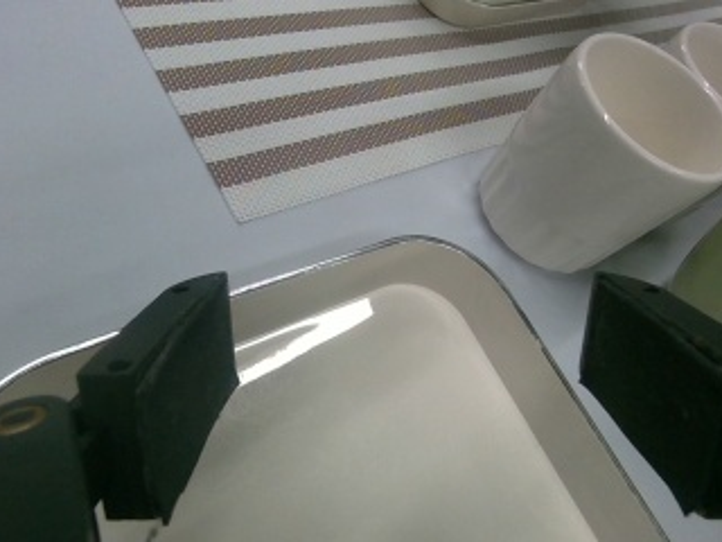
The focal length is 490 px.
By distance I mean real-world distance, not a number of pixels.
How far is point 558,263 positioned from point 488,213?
0.107 ft

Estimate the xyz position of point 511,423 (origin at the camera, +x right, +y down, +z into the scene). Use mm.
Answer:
(49, 50, 159)

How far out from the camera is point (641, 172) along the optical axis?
0.465 feet

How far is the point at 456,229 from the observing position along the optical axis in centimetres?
19.3

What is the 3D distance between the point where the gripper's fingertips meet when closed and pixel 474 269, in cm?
5.3

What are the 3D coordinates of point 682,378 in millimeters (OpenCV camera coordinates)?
(49, 16, 74)

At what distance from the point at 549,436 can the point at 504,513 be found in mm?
28

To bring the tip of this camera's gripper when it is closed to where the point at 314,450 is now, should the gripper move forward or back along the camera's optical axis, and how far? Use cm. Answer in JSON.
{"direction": "forward", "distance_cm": 2.4}

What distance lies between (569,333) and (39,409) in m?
0.17

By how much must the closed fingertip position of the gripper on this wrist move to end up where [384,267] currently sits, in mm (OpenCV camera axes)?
(-2, -9, 43)

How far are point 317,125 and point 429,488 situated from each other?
0.450ft

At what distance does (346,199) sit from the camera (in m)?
0.18

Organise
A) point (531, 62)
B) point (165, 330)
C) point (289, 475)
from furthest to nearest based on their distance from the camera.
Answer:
point (531, 62), point (289, 475), point (165, 330)

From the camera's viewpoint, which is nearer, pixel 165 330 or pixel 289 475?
pixel 165 330

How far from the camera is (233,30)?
0.668 ft

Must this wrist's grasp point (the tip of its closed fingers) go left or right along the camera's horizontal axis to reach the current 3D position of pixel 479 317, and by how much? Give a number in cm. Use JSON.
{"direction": "right", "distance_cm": 3.0}

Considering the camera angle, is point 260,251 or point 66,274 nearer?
point 66,274

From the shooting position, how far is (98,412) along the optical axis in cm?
6.4

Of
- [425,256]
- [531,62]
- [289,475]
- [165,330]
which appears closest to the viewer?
[165,330]

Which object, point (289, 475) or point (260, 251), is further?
point (260, 251)

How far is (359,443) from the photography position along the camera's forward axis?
142 mm

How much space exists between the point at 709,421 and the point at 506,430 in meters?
0.09

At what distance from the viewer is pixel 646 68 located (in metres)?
0.17

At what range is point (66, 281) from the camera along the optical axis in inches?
5.44

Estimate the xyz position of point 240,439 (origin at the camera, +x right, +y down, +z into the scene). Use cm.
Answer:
(-3.3, 4.5, 13.2)

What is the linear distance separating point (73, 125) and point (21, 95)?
19mm

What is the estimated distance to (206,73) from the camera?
0.618 feet
